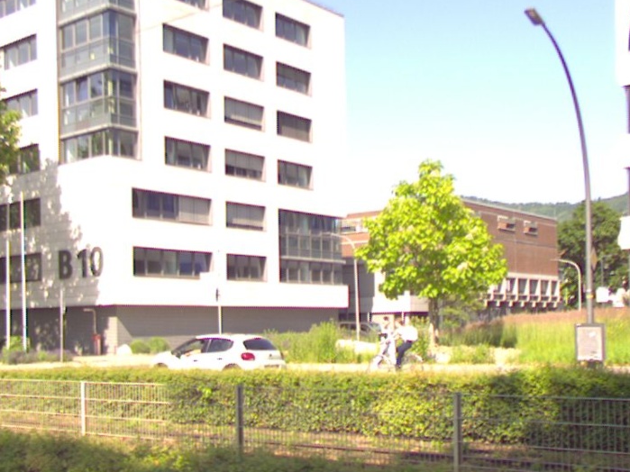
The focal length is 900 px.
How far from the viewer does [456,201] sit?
3436 centimetres

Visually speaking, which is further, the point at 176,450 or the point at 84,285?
the point at 84,285

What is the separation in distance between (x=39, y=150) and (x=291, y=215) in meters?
19.1

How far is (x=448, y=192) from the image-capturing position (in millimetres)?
33861

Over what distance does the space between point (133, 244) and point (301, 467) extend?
4300 centimetres

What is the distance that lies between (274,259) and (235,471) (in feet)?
169

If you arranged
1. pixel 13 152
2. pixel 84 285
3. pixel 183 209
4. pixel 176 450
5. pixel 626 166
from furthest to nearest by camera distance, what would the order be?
pixel 183 209 → pixel 84 285 → pixel 13 152 → pixel 626 166 → pixel 176 450

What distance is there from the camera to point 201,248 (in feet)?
182

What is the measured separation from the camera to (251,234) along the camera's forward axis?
59248 millimetres

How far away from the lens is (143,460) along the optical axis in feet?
33.3

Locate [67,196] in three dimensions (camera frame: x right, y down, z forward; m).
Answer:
(-14.56, -2.25, 52.36)

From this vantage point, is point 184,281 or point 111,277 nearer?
point 111,277

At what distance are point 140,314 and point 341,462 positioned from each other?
4336 cm

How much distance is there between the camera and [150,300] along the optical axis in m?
51.8

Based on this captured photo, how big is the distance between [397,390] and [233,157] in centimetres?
4812

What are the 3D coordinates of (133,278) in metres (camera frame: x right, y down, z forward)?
(-10.38, 2.35, 50.88)

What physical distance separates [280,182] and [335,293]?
8.88 meters

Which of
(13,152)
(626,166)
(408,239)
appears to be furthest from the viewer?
(13,152)

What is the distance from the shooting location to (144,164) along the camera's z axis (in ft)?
171

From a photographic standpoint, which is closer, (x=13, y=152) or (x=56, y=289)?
(x=13, y=152)

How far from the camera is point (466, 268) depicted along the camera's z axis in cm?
3308

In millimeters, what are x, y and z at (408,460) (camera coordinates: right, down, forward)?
(1030, 2407, 9782)

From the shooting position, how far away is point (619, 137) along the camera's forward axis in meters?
40.8
